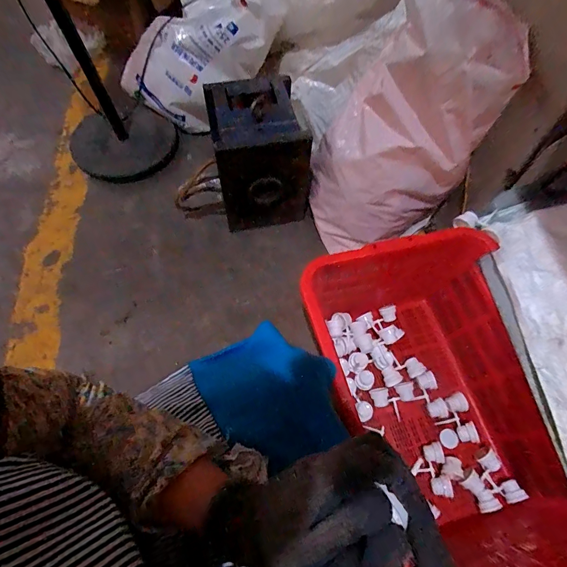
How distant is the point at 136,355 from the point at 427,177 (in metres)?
0.863

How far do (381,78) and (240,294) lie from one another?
64.9 cm

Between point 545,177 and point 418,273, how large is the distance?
0.320 meters

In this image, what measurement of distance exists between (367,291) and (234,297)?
38.6 centimetres

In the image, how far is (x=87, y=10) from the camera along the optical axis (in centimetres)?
117.1

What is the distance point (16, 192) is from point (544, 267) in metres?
1.473

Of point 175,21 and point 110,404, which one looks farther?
point 175,21

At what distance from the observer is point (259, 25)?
0.956 m

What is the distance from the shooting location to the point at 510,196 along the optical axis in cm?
76.7

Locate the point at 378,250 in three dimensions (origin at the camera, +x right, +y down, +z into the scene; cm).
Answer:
(20.7, -7.1, 75.0)

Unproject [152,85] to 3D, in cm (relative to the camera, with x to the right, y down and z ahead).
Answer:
(-41.6, -62.7, 109.1)

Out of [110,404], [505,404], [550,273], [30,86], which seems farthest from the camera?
[30,86]

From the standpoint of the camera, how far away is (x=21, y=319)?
918mm

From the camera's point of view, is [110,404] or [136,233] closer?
[110,404]

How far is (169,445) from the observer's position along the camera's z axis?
0.977ft

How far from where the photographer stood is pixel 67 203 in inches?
42.27

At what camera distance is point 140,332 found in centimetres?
94.3

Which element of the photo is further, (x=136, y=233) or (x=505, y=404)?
(x=136, y=233)

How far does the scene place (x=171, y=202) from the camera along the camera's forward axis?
1069 millimetres

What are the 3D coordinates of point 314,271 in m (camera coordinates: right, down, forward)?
(0.064, -0.026, 0.719)

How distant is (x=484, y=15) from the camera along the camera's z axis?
72.5cm

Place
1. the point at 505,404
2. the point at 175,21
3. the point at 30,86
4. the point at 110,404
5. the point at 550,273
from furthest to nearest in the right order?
the point at 30,86 > the point at 175,21 > the point at 505,404 > the point at 550,273 > the point at 110,404

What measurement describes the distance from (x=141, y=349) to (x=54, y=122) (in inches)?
34.00
